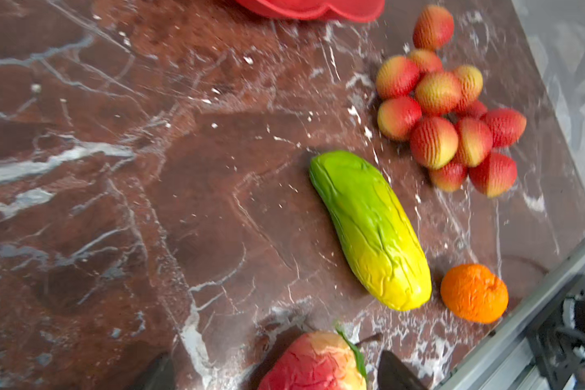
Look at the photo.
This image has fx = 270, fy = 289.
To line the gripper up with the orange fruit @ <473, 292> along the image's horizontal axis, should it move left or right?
right

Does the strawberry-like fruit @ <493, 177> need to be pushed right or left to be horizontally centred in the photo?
left

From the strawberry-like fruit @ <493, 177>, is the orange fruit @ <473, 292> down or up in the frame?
down

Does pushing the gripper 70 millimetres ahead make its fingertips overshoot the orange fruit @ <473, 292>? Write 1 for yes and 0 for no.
0

